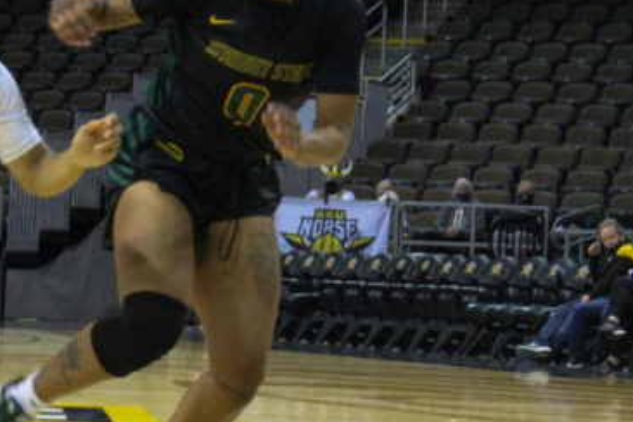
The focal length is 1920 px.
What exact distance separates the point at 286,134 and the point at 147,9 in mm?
682

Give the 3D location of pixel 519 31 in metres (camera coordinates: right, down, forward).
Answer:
(2.56, -2.26, 24.56)

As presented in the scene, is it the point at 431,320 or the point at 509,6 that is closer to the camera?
the point at 431,320

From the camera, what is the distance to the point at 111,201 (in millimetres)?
5007

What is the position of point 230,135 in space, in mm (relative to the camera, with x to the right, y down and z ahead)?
(-215, -189, 4834)

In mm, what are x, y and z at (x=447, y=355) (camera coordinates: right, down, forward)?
(1183, 1311, 17483)

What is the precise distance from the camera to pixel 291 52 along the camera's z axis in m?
4.83

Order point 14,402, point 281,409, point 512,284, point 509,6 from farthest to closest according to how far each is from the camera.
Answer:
point 509,6 → point 512,284 → point 281,409 → point 14,402

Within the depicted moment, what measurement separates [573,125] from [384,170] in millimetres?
2166

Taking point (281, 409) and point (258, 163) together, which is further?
point (281, 409)

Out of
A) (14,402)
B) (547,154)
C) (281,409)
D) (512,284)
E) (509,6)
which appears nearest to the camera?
(14,402)

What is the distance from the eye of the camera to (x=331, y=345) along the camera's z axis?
18.5m

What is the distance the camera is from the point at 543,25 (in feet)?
79.9

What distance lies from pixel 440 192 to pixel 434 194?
63 millimetres

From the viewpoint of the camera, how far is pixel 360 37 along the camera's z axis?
482 cm

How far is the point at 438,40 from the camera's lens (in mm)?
25037

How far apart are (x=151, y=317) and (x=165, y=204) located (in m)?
0.30

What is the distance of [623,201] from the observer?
19730 millimetres

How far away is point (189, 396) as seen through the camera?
4.92 metres

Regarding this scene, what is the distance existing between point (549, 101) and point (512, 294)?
5.55 metres

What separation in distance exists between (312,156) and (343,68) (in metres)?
0.41

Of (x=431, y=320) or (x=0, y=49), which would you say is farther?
(x=0, y=49)

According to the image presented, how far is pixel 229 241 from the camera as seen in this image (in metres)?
4.85
